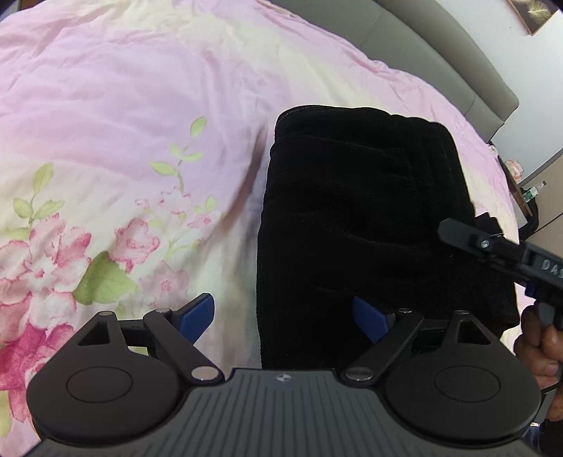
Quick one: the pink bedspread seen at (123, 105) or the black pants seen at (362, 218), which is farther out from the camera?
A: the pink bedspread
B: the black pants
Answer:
A
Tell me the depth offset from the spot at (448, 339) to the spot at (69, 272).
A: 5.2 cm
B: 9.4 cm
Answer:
A
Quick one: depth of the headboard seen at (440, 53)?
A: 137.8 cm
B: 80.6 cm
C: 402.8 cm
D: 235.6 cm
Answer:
B
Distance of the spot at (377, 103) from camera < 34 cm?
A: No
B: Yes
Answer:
A
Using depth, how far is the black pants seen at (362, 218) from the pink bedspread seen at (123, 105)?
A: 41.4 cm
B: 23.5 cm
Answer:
B
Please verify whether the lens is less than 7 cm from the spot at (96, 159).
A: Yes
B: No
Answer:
B
